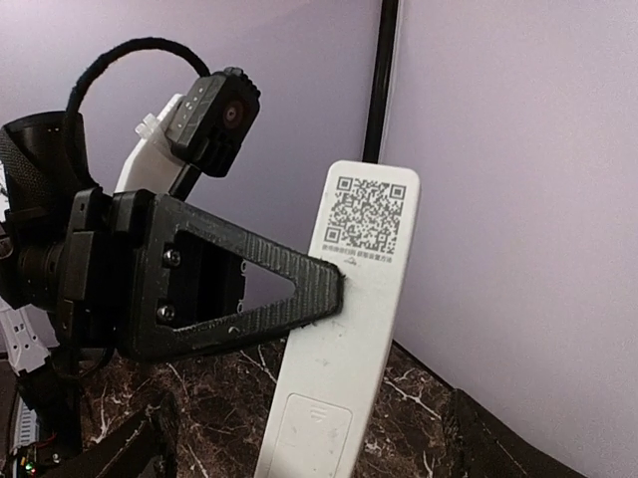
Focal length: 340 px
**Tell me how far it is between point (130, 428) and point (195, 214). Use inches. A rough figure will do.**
3 inches

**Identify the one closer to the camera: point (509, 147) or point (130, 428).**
Point (130, 428)

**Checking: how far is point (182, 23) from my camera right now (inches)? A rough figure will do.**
20 inches

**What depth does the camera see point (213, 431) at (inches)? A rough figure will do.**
20 inches

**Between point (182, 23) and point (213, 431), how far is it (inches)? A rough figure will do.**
29 inches

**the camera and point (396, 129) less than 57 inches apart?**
Yes

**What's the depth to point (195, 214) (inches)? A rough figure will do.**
5 inches

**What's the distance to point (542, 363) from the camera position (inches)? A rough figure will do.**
20 inches

